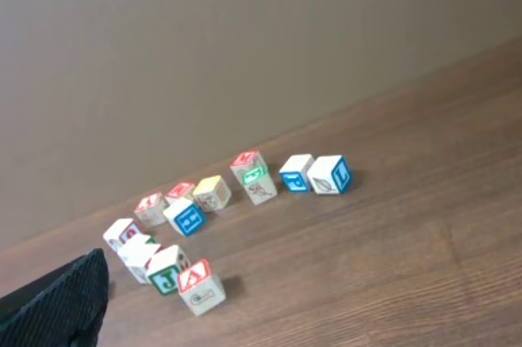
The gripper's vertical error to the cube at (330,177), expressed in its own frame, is 167 mm down.
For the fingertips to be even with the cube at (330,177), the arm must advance 306 mm.
